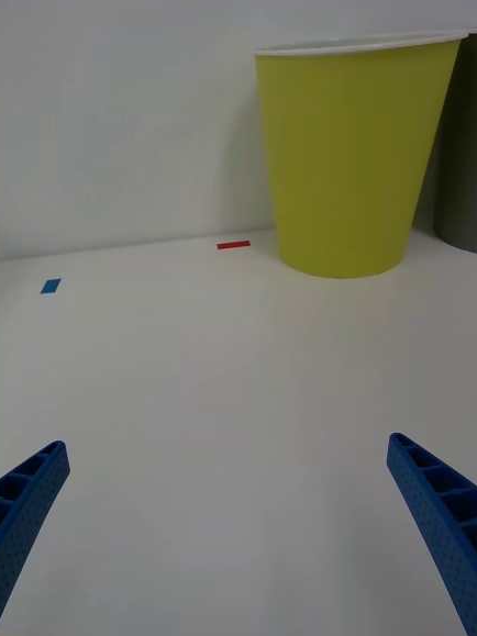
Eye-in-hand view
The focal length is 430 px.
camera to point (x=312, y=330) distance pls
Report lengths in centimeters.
41.8 cm

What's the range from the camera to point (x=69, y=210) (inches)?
23.4 in

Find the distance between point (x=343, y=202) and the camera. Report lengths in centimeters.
44.4 cm

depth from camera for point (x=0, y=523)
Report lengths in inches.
4.5 in

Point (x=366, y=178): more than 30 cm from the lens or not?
Yes

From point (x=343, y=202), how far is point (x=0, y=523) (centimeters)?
41.0 cm

